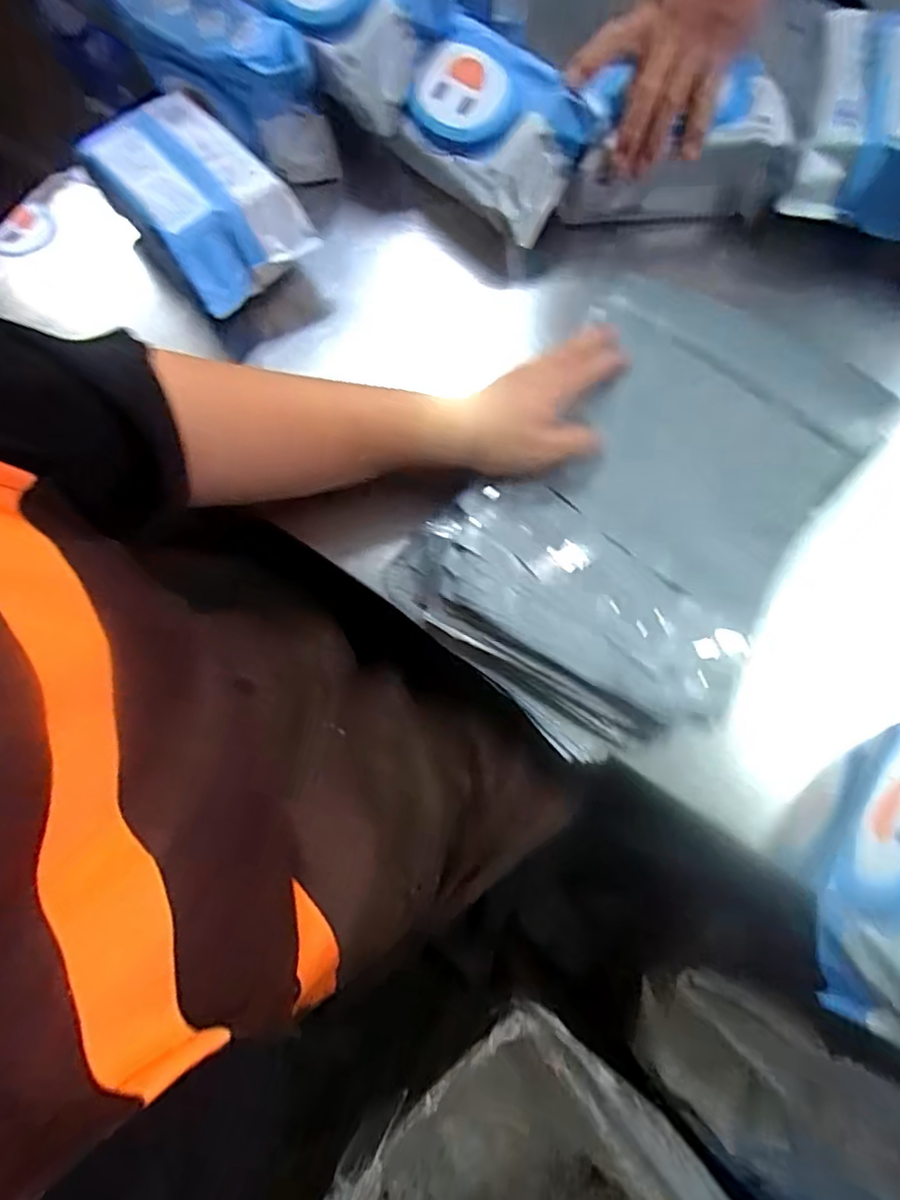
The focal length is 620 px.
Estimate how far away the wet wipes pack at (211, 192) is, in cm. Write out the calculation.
Opposite edges: (125, 112), (270, 286)
Real size ≈ 17.9 cm
Size in pixels = √((270 − 125)² + (286 − 112)²) = 226 px
Distance from the camera = focal length × real size / size in pixels = 620 × 17.9 / 226 = 49.1 cm
